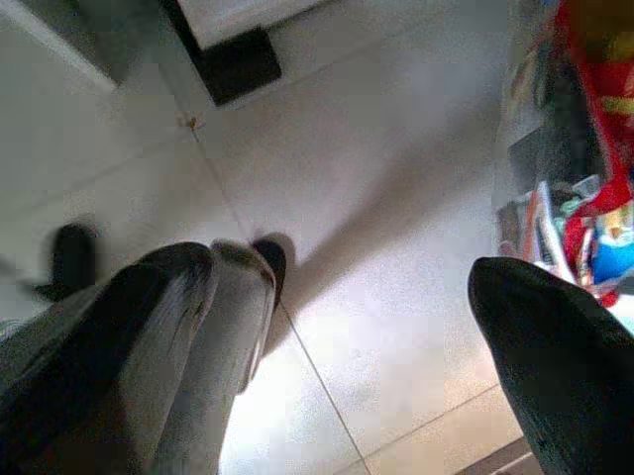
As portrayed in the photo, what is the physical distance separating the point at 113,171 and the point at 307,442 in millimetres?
520

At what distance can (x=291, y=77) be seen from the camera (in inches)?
23.75

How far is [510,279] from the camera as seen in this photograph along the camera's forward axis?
3.34 inches

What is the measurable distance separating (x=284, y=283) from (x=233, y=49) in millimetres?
355

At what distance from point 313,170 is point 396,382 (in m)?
0.365

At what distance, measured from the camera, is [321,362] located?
645mm

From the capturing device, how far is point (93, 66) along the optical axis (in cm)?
55.4

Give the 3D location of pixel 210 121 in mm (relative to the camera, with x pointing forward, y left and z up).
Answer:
(600, 160, 170)

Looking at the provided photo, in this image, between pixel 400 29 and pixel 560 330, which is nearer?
pixel 560 330

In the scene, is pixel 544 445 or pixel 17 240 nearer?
pixel 544 445

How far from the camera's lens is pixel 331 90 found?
24.01 inches

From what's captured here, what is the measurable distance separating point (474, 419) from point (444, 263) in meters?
0.263

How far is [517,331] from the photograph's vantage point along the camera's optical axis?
82 millimetres

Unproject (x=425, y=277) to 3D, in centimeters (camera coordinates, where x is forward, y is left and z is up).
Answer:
(64.4, -17.1, -6.8)

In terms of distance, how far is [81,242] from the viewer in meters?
0.591

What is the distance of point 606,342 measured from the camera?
6.2 centimetres

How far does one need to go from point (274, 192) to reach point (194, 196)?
12.0 cm

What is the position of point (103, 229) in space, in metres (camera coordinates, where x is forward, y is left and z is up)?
(0.598, 0.319, 0.009)

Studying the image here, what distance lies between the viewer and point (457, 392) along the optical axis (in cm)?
65.6

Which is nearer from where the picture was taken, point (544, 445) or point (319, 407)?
point (544, 445)
